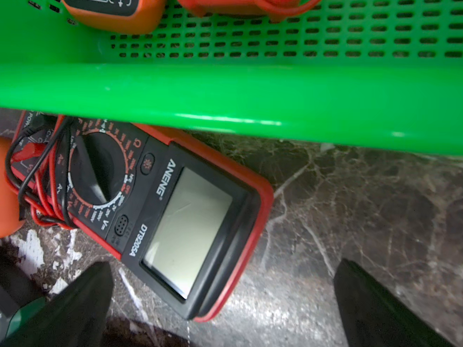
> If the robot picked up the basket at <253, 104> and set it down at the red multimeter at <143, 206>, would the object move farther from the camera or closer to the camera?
farther
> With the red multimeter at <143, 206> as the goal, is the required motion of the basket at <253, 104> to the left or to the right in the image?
left
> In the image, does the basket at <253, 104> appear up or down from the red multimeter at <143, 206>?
up
